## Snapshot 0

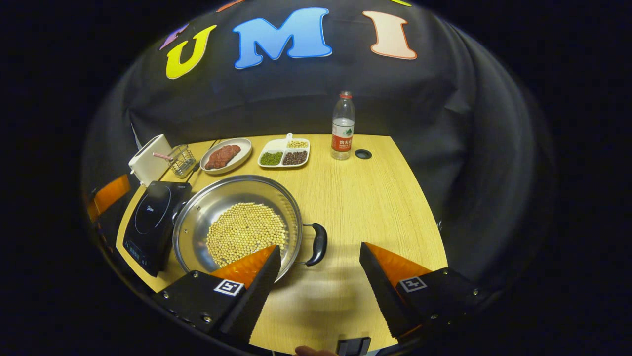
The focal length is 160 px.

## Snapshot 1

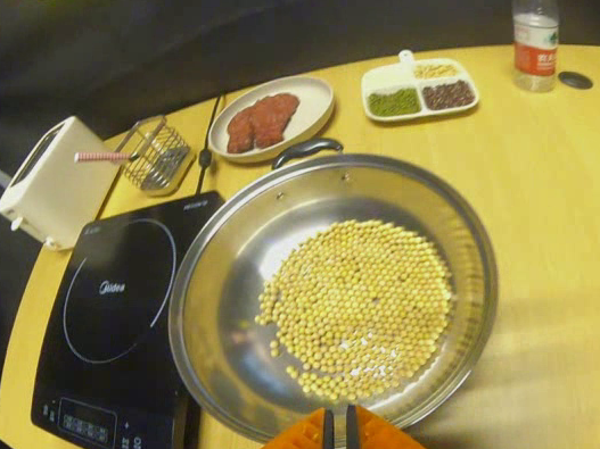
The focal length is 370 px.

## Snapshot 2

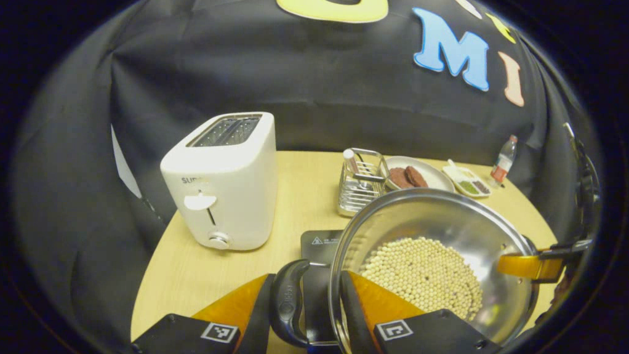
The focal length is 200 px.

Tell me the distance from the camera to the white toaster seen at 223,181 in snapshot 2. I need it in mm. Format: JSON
{"result_mm": 222}

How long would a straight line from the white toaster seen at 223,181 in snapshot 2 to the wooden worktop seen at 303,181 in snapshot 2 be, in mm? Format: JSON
{"result_mm": 319}

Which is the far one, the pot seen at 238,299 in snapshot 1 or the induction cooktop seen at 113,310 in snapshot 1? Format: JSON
{"result": "induction cooktop"}

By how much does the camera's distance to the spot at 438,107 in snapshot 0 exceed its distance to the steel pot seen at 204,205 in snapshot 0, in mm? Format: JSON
{"result_mm": 115}

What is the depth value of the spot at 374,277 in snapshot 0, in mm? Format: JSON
{"result_mm": 93}

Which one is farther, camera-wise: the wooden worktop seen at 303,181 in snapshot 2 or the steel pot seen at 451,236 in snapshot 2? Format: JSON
{"result": "wooden worktop"}

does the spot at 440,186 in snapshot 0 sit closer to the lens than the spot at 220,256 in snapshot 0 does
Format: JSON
{"result": false}

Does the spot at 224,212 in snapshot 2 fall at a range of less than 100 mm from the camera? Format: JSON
{"result": false}

